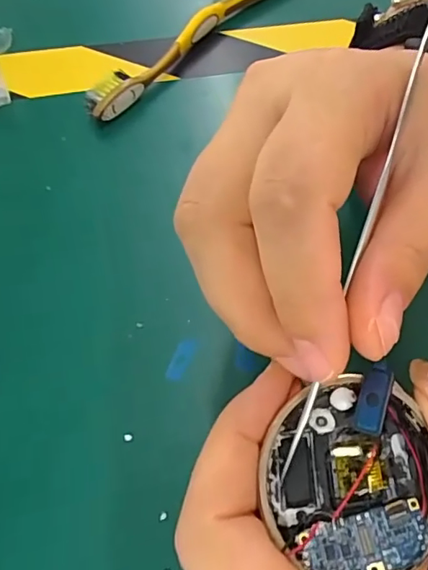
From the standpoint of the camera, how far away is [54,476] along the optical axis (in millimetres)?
200

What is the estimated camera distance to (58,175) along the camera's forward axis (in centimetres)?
26.3

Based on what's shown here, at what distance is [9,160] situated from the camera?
268mm

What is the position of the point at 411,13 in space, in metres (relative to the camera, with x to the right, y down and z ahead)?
(0.076, -0.107, 0.173)

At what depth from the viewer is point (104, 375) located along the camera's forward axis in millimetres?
213

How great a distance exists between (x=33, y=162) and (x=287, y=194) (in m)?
0.20

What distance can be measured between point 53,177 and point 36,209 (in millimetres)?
19

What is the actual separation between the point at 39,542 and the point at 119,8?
566 mm

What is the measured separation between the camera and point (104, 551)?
19.0 cm

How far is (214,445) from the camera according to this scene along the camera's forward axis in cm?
13.0

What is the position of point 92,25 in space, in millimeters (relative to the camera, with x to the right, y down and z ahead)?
(-138, -310, 598)

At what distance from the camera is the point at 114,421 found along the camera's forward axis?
0.21m

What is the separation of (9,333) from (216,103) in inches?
5.74

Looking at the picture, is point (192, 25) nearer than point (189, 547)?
No

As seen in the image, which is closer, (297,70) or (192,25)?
(297,70)

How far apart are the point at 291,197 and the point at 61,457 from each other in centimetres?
13.8

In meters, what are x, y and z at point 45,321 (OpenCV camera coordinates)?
(-0.062, 0.010, 0.227)

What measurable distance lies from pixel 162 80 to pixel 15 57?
82 mm

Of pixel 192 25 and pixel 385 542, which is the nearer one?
pixel 385 542

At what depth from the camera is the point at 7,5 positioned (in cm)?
55.5

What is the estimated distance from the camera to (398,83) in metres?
0.12
